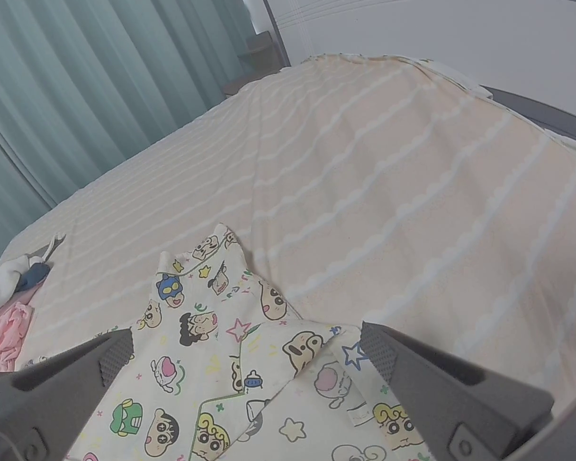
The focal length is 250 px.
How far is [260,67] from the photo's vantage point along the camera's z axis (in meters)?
1.283

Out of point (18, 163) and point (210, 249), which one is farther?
point (18, 163)

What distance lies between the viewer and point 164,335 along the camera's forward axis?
29.1 cm

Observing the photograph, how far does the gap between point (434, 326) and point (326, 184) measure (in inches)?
10.06

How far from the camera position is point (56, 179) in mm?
1092

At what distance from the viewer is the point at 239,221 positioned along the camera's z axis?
1.365 ft

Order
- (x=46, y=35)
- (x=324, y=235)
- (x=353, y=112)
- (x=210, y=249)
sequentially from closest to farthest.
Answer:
(x=324, y=235)
(x=210, y=249)
(x=353, y=112)
(x=46, y=35)

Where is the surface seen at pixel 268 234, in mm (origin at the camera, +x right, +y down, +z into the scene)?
(-29, 7, 375)

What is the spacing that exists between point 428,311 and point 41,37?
184.9cm

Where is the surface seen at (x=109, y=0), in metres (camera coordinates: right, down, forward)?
(-0.900, -1.236, 0.741)

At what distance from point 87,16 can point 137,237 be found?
1374 millimetres

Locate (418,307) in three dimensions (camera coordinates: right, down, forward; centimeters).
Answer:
(13.6, 7.9, 24.0)

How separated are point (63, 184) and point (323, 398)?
1777 millimetres

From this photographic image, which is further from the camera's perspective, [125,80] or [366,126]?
[125,80]

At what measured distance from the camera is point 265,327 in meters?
0.255

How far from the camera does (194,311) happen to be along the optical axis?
0.307m

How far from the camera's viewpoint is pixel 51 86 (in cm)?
81.6

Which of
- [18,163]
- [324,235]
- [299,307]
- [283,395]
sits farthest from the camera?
[18,163]

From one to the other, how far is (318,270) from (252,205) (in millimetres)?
183

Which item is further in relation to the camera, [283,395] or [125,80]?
[125,80]

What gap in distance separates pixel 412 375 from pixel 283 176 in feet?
1.364

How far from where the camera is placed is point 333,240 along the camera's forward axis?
13.12 inches

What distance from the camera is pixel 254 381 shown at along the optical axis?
222 mm
